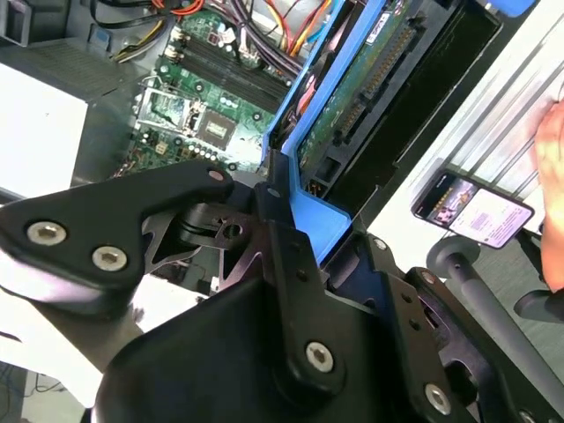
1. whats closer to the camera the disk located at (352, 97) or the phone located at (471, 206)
disk
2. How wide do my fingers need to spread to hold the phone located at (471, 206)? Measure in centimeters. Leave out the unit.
8.1
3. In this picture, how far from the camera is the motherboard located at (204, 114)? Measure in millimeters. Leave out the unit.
422
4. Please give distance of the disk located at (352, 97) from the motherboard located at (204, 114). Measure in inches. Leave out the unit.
12.8
